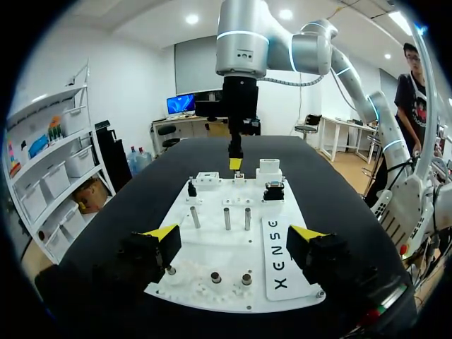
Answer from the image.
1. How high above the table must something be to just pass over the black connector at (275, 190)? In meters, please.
0.047m
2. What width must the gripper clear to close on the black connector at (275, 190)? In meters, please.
0.034m
